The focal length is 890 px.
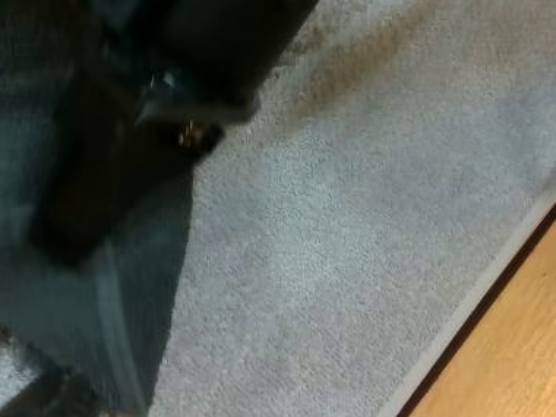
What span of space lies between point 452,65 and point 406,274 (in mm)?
140

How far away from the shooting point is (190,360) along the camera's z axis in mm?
391

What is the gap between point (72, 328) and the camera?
34.9cm

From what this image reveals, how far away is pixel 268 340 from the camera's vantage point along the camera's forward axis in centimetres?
40.4

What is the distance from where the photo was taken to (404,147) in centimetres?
47.4

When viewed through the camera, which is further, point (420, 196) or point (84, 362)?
point (420, 196)

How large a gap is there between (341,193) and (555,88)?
0.165m

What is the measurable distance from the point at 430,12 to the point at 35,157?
0.846 feet

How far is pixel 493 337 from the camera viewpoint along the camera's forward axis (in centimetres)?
43.5

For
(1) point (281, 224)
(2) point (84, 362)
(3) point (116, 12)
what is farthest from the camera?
(1) point (281, 224)

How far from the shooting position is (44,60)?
1.289 ft

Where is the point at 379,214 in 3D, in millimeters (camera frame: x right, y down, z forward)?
(52, 3, 451)

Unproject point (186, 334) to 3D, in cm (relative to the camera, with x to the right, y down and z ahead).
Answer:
(-4.0, 5.5, 39.5)

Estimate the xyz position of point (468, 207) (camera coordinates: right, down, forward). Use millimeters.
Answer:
(101, -1, 469)

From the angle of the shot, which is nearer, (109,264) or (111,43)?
(111,43)

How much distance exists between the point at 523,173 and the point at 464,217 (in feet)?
0.167

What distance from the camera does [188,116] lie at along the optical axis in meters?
0.288

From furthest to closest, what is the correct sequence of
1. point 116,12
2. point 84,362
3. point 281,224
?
1. point 281,224
2. point 84,362
3. point 116,12

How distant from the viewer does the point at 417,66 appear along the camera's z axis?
0.501 metres

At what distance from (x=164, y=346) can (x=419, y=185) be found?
17.0cm

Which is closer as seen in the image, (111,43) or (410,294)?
(111,43)

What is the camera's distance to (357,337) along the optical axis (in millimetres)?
417
